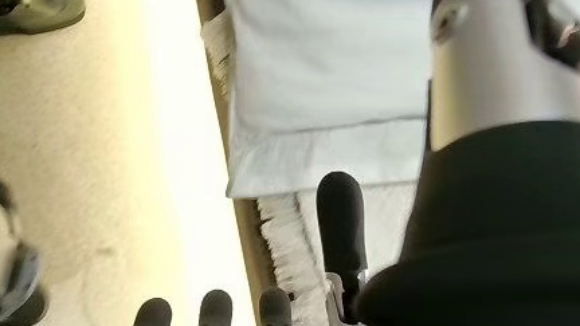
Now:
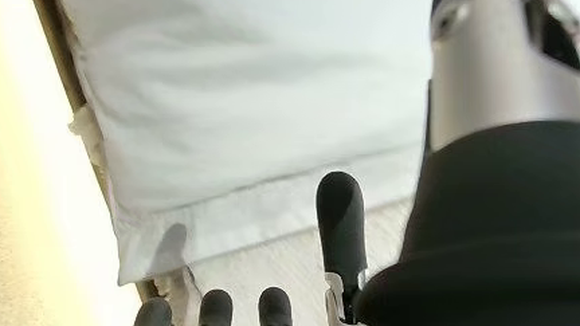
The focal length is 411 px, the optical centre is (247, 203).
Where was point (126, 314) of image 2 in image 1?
[215, 233]
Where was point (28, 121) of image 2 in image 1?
[153, 30]
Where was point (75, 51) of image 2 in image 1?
out of view
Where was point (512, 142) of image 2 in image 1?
on the gripper
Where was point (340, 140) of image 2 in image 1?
hidden
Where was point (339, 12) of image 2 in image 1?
out of view
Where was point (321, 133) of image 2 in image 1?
hidden
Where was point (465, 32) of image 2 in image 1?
on the gripper
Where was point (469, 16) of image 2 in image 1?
on the gripper
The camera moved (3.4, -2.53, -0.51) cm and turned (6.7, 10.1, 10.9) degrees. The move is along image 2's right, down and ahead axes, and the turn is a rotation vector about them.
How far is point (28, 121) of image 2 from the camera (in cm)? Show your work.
Match in image 1: (153, 30)
Lens distortion: small
Without the rotation = (153, 30) rotated by (-6.7, -10.1, -10.9) degrees = (50, 103)
Parallax in x = 50 − 28 = 22 px
Pixels from centre = 50 − 247 = -197 px
Depth = (focal length × move right − pixels from centre × move ahead) / parallax = (411 × 3.4 − (-197) × (-0.51)) / 22 = (1397.4 − 100.47) / 22 = 1296.93 / 22 = 59.0 cm
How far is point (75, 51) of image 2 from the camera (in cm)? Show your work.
Match in image 1: out of view, so can't triangulate
Estimated depth ≈ 37.7 cm
